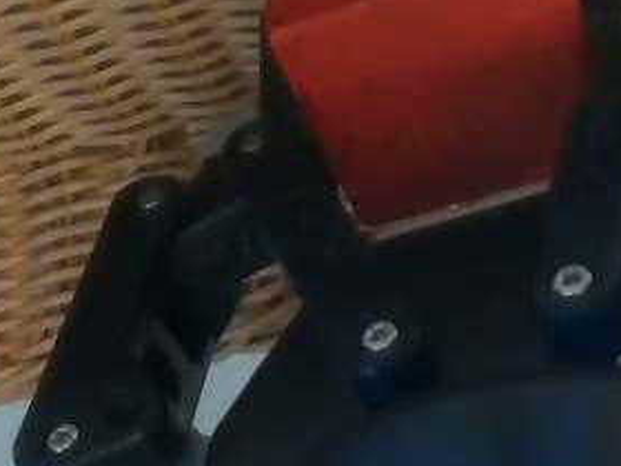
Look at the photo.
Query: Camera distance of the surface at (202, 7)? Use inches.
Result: Looks like 12.0 in.
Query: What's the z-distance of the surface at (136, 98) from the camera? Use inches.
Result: Approximately 12.7 in.
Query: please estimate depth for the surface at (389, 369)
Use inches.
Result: Close to 5.3 in.
